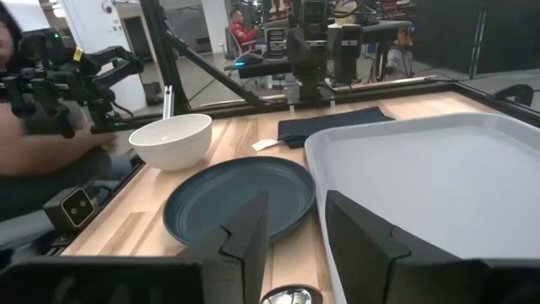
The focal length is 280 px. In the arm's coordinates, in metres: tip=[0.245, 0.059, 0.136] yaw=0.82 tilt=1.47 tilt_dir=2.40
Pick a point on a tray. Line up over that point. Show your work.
Tray: pixel (439, 177)
Where the gripper would land: below the image
Offset right in the image ~ 0.208 m
Offset up in the image ~ 0.236 m
Image right, in the arm's axes = (cos(yaw), sin(yaw)) = (cos(0.82), sin(0.82)) = (0.682, 0.731)
Image up, in the arm's axes = (-sin(yaw), cos(yaw)) = (-0.731, 0.682)
Move = offset right * image right + offset up * image up = 0.208 * (0.682, 0.731) + 0.236 * (-0.731, 0.682) = (-0.031, 0.313) m
Target = tip + move = (0.245, 0.059) + (-0.031, 0.313) = (0.214, 0.372) m
Length of the move = sqrt((-0.031)**2 + 0.313**2) = 0.315 m
Lined up before the move (within 0.02 m)? 0.315 >= 0.02, so no
